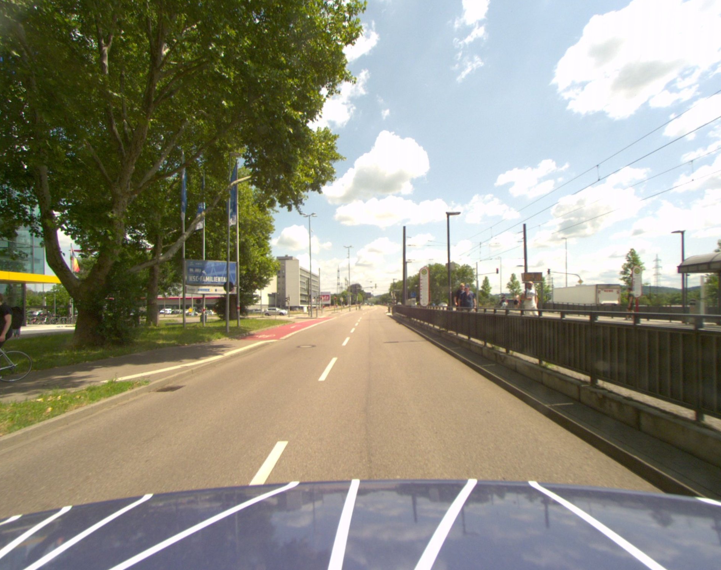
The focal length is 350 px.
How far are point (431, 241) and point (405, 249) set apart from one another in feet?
8.70

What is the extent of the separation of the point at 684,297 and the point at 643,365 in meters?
18.6

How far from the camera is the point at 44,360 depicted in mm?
9848

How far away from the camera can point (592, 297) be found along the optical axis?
1595 inches

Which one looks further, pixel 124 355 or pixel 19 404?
pixel 124 355

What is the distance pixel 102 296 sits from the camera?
11600mm

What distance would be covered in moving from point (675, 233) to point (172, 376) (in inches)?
886

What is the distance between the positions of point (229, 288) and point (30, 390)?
39.8ft

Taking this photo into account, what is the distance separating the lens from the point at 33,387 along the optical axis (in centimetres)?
719

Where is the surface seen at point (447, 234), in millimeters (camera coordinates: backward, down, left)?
(-13602, -1906, -3347)

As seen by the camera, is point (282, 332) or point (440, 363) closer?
point (440, 363)

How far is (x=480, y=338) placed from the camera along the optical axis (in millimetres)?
9006

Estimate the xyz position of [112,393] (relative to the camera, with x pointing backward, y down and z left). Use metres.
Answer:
(-6.39, 2.06, 4.73)

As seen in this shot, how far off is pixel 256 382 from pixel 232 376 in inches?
45.7

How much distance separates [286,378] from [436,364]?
3.85 meters

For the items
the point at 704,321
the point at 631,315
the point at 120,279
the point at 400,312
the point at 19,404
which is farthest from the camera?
the point at 400,312

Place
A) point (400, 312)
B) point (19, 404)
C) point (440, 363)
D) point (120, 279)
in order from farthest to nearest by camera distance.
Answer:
point (400, 312) → point (120, 279) → point (440, 363) → point (19, 404)

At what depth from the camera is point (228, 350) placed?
41.3ft

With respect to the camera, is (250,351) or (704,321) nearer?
(250,351)

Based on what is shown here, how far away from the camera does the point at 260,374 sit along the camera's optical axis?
8.37 meters

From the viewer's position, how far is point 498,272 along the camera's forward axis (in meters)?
52.5

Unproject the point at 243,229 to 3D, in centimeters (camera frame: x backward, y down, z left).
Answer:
(-3100, -490, 1043)

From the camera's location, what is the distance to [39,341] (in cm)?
1566
